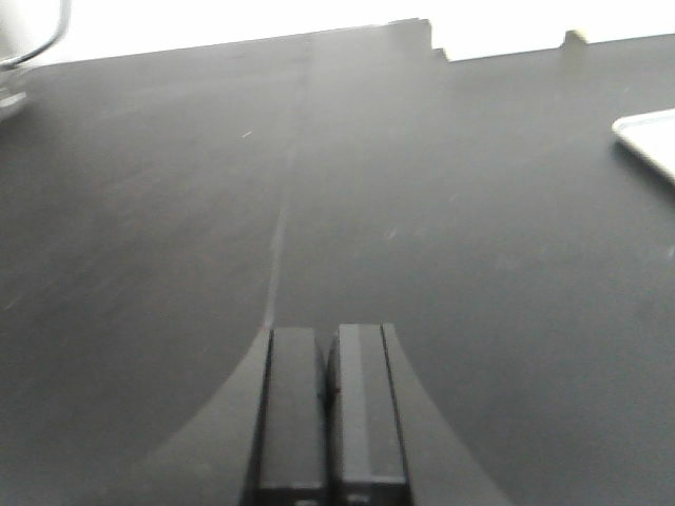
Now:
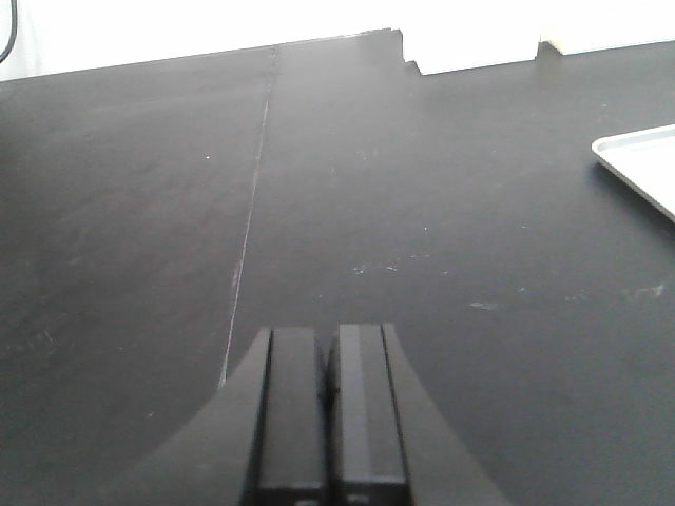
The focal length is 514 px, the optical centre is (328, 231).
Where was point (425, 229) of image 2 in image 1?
[452, 198]
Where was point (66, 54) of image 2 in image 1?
[110, 40]
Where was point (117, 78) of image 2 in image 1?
[158, 63]
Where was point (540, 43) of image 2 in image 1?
[567, 32]
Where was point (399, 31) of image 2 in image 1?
[427, 20]
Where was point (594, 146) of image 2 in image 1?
[615, 125]
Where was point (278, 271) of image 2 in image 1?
[315, 233]
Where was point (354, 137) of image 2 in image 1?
[385, 117]
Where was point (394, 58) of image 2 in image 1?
[423, 45]
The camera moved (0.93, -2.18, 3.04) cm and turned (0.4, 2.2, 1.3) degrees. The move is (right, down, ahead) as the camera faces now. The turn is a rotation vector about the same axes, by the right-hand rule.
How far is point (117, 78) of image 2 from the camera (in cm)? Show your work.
In image 1: (158, 63)
Lens distortion: small
Without the rotation = (158, 63) rotated by (-0.4, -2.2, -1.3) degrees = (132, 69)
Parallax in x = 132 − 117 = 15 px
Pixels from centre = 132 − 328 = -196 px
Depth = (focal length × move right − pixels from centre × move ahead) ÷ parallax = (514 × 0.93 − (-196) × 3.04) ÷ 15 = (478.02 − (-595.84)) ÷ 15 = 1073.86 ÷ 15 = 71.6 cm
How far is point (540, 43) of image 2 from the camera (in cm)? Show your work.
In image 1: (567, 32)
Lens distortion: small
Without the rotation = (567, 32) rotated by (-0.4, -2.2, -1.3) degrees = (538, 34)
Parallax in y = 34 − 43 = -9 px, too small to triangulate
Depth by eye ≈ 60.4 cm
